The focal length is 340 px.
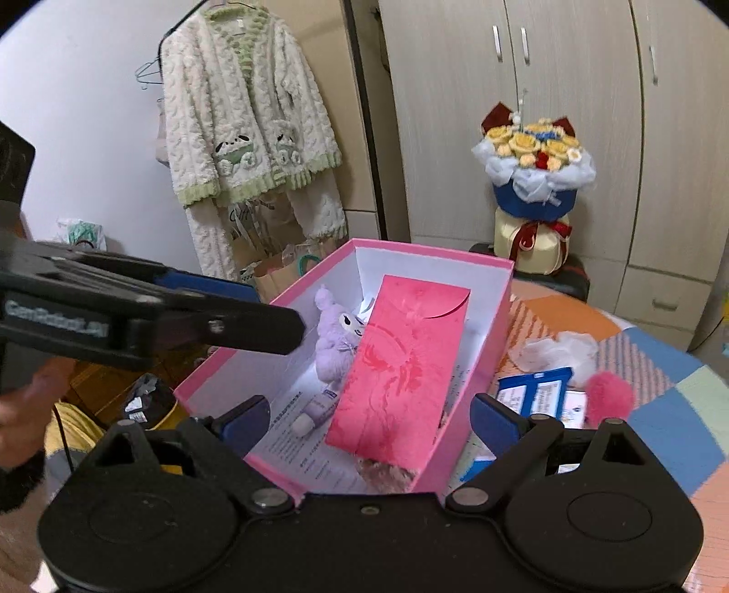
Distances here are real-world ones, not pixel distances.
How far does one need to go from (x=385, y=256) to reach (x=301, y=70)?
88.4 cm

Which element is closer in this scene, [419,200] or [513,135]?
[513,135]

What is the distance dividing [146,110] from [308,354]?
4.637 ft

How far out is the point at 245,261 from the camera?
1.491 meters

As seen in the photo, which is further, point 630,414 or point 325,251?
point 325,251

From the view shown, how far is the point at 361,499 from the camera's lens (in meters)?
0.057

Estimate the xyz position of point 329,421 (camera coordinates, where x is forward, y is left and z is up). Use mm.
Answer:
(337, 40, -101)

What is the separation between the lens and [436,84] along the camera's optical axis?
0.756 metres

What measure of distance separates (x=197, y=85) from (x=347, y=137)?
22.41 inches

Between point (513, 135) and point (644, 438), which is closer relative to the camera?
point (644, 438)

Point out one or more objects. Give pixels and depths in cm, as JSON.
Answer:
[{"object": "pink pom-pom", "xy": [608, 397], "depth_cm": 25.5}, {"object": "open pink box", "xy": [495, 319], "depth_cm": 27.0}, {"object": "fluffy white robe", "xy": [246, 128], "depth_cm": 81.9}, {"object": "purple plush toy", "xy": [335, 338], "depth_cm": 35.2}, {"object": "large pink envelope", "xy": [401, 365], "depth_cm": 30.4}]

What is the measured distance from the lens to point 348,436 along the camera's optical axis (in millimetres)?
286

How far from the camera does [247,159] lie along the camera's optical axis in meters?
0.855

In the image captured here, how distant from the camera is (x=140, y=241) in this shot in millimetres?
1209

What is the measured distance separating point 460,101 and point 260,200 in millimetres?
949

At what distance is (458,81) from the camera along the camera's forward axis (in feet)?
2.385

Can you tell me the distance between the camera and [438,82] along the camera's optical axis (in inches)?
29.58

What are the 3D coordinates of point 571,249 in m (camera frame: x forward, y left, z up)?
(0.859, -0.597, 0.216)
